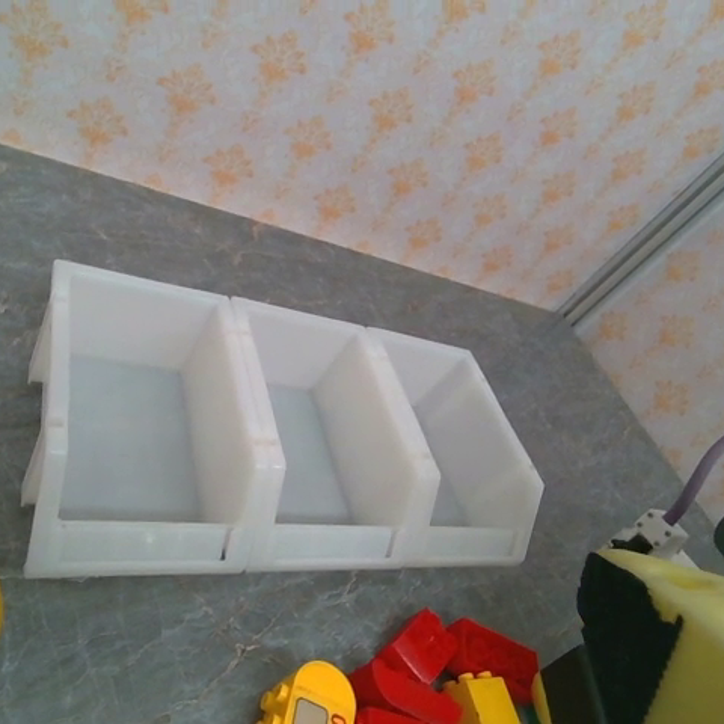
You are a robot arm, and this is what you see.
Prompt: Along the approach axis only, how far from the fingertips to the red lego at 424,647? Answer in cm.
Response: 19.2 cm

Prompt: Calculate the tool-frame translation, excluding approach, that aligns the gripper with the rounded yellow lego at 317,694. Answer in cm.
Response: 1.8 cm right, 22.1 cm down

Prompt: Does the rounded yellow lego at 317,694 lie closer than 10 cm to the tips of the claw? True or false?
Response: false

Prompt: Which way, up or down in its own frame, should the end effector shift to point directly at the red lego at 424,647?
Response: down

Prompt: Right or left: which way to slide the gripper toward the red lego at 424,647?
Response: right

